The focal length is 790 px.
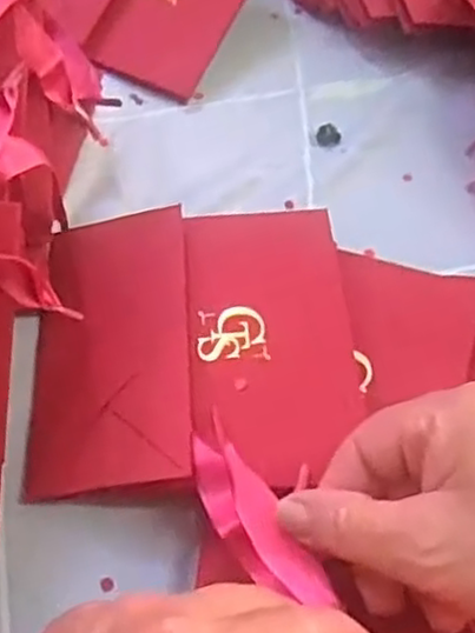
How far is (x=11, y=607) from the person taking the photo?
30.3 cm

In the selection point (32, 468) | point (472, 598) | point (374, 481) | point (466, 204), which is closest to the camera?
point (472, 598)

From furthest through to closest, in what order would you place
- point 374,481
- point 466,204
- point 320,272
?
point 466,204 → point 320,272 → point 374,481

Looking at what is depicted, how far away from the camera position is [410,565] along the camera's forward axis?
256 millimetres

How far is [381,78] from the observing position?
0.498 m

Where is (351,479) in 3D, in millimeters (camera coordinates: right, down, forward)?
(40, 57, 294)

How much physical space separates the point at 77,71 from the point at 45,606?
262 millimetres

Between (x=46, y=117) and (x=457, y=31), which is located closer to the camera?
(x=46, y=117)

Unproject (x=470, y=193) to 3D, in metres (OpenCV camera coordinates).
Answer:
(0.131, -0.071, 0.463)

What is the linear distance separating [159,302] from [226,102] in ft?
0.580

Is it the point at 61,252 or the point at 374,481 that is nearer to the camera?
the point at 374,481

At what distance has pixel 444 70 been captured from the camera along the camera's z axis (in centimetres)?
49.1

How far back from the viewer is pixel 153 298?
0.354 meters

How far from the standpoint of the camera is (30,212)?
1.164 feet

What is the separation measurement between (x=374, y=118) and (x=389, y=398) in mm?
202

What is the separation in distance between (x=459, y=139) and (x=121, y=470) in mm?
292

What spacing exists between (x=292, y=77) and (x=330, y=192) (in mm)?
96

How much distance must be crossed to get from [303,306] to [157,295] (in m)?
0.066

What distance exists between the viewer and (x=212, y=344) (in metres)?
0.353

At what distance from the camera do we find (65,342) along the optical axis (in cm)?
35.1

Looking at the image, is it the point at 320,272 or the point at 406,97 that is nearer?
the point at 320,272

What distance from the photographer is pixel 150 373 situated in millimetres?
335

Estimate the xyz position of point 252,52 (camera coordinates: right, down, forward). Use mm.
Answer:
(10, -170, 502)
